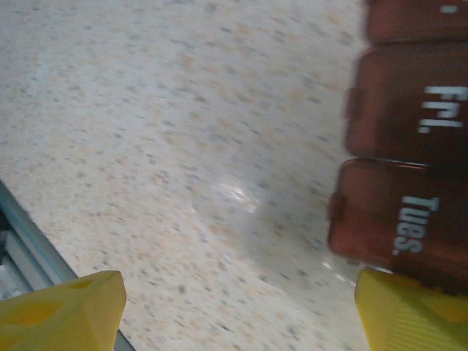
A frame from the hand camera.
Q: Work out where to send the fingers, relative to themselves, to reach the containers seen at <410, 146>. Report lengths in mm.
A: 47mm to the right, then 45mm up, then 7mm forward.
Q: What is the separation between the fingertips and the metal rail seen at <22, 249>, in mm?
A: 228mm.
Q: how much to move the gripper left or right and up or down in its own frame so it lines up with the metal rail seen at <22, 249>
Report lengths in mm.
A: 178mm to the left, then 85mm down.
